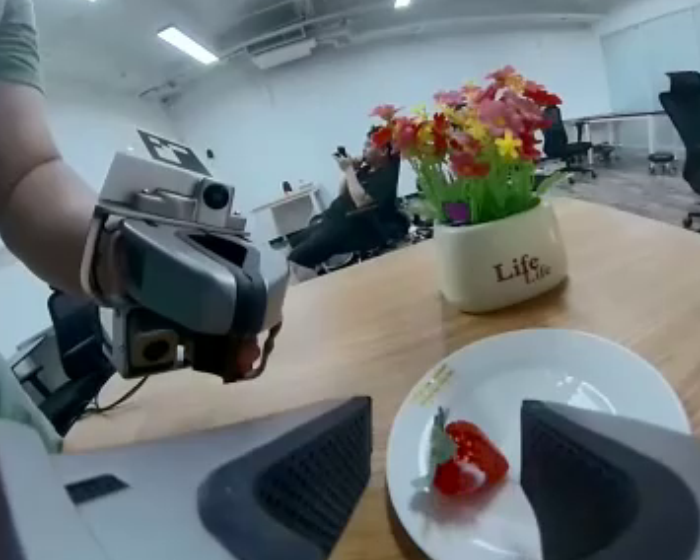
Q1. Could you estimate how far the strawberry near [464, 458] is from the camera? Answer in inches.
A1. 4.8 in

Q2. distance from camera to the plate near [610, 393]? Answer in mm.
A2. 115 mm

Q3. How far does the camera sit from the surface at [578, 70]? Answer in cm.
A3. 355.5 cm

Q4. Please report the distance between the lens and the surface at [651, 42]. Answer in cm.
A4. 218.7 cm

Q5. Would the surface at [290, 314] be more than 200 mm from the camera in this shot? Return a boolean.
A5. true

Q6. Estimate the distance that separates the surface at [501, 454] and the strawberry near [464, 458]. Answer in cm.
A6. 1.8 cm

